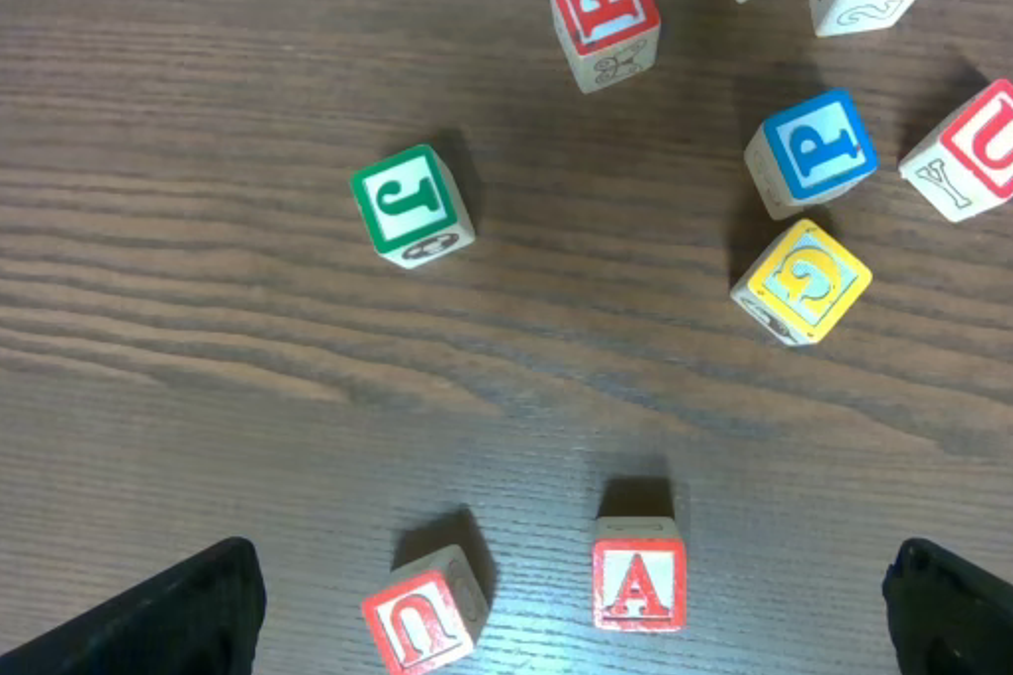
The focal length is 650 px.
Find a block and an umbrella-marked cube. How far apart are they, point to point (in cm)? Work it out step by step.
Block: at (408, 196), depth ≈ 21.4 cm
Umbrella-marked cube: at (812, 153), depth ≈ 20.8 cm
Difference in the image plane ≈ 13.3 cm
Depth difference = 21.4 - 20.8 = 0.6 cm
Distance = √(difference in the image plane² + depth difference²) = √(13.3² + 0.6²) = 13.3 cm
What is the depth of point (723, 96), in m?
0.240
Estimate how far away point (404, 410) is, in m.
0.243
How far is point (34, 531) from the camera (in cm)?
25.0
